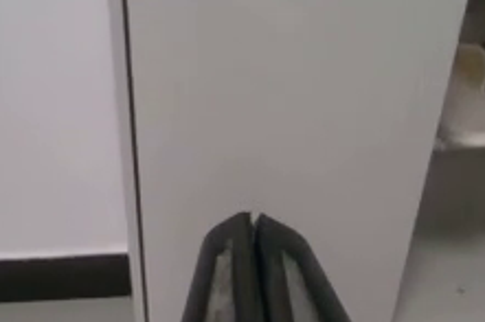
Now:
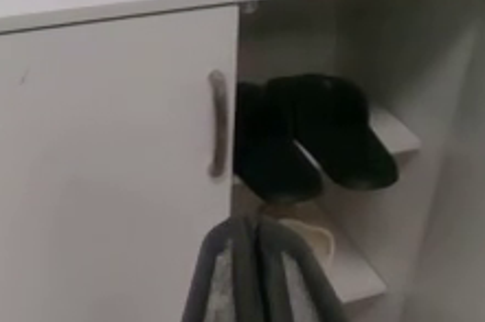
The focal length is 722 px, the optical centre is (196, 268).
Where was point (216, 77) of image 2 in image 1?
out of view
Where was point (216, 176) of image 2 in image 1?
out of view
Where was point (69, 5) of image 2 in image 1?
out of view
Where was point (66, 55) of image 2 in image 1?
out of view
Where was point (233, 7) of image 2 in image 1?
out of view
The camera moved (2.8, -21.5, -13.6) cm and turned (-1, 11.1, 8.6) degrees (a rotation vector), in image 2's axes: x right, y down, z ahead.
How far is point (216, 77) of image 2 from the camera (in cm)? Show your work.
Match in image 1: out of view, so can't triangulate
Depth by eye ≈ 51.4 cm
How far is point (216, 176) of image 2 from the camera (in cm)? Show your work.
Match in image 1: out of view, so can't triangulate
Depth by eye ≈ 56.7 cm
